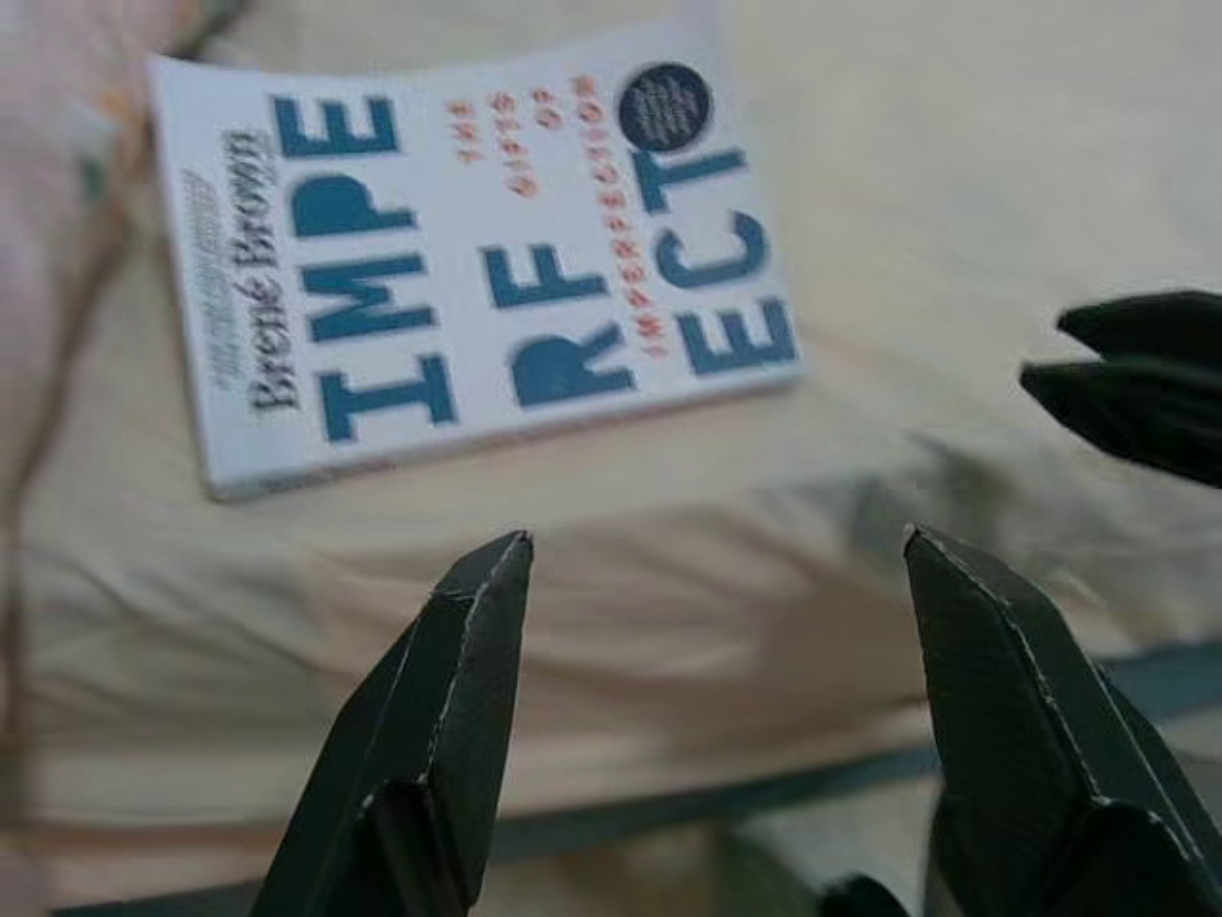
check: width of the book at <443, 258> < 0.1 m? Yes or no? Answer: no
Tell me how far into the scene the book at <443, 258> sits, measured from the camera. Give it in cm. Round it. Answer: 25 cm
